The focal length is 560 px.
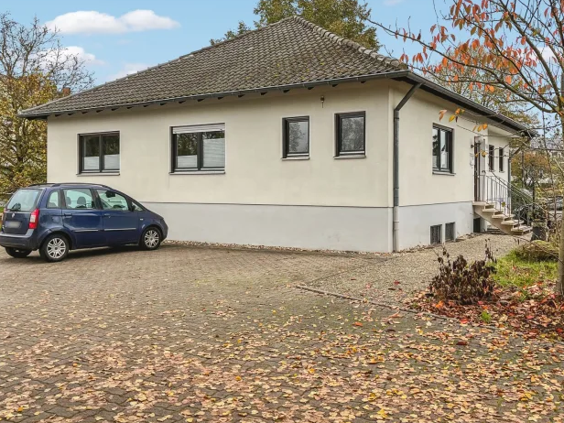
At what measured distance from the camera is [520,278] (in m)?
9.06

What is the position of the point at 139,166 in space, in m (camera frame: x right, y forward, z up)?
(-4.31, 16.86, 1.37)

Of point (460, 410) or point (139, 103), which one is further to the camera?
point (139, 103)

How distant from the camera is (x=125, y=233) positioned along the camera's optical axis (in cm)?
1354

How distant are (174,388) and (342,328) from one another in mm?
2474

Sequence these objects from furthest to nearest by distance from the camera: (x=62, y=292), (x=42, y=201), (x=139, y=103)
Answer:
1. (x=139, y=103)
2. (x=42, y=201)
3. (x=62, y=292)

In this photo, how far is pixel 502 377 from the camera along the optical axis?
190 inches

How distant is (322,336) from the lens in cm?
606

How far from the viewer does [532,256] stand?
11.4 meters

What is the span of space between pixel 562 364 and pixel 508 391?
99cm

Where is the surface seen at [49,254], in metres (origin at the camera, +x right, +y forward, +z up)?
(-4.97, 11.94, -0.93)

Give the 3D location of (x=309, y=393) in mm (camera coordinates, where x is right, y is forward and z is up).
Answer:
(217, 4426, -1420)

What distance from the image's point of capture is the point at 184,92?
1548 cm

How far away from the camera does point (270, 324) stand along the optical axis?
257 inches

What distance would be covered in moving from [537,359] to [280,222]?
9592 mm

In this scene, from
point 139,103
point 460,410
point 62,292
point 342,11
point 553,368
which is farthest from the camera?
point 342,11

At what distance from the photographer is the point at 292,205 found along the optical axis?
14.3 m

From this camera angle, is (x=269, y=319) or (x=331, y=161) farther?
(x=331, y=161)

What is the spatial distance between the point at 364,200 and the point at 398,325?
6999 millimetres

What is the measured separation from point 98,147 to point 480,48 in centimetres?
1399

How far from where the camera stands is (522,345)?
18.8ft

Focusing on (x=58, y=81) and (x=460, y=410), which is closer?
(x=460, y=410)

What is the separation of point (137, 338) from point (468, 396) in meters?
3.37
